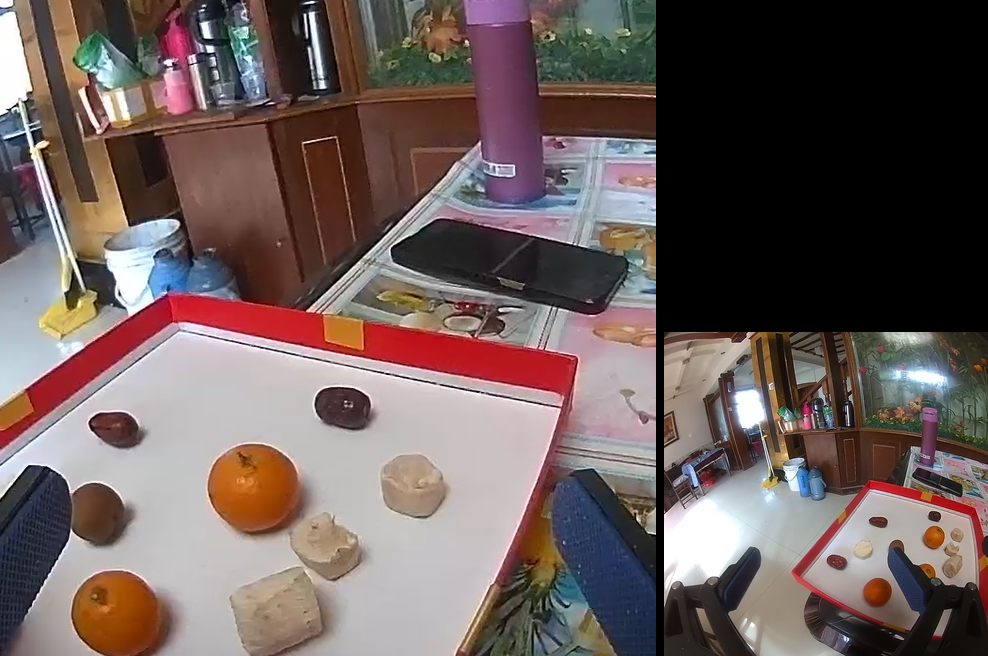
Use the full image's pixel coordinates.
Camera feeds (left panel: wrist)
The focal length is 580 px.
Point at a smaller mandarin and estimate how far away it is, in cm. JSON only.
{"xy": [113, 612], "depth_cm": 16.1}
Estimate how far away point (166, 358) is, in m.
0.353
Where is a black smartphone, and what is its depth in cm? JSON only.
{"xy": [508, 263], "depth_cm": 39.0}
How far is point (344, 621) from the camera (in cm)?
17.3
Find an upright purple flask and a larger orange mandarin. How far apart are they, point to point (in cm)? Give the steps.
Upright purple flask: at (503, 89), depth ~ 48.7 cm
Larger orange mandarin: at (251, 486), depth ~ 20.4 cm
Offset in the image plane ~ 33.4 cm
Depth offset = 48.7 - 20.4 = 28.3 cm
Distance = sqrt(offset in the image plane**2 + depth offset**2) = sqrt(33.4**2 + 28.3**2) = 43.8 cm
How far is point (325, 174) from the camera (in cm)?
157.6
